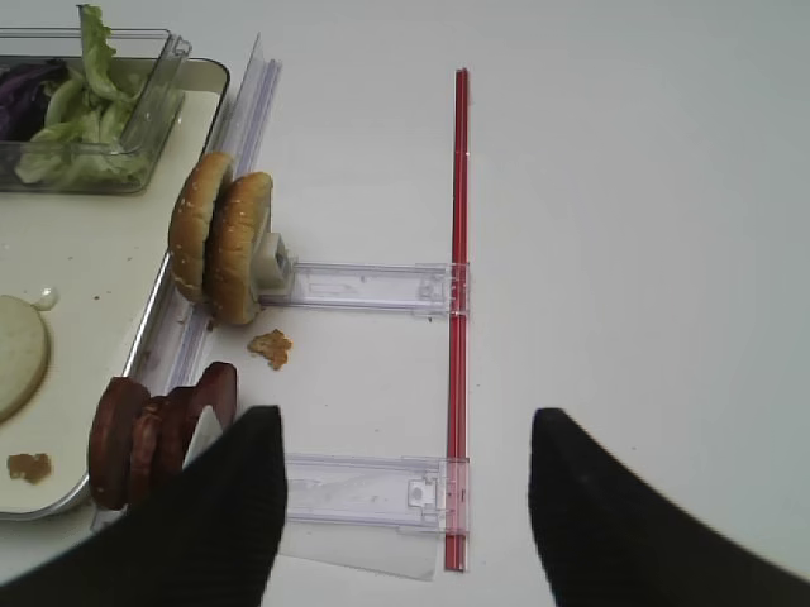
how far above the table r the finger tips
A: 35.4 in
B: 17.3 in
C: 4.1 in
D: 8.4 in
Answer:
D: 8.4 in
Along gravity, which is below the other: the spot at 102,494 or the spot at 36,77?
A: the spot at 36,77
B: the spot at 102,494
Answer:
A: the spot at 36,77
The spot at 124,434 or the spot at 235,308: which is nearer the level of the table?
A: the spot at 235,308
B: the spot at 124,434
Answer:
A: the spot at 235,308
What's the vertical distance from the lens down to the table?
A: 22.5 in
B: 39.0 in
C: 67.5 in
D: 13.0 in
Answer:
D: 13.0 in
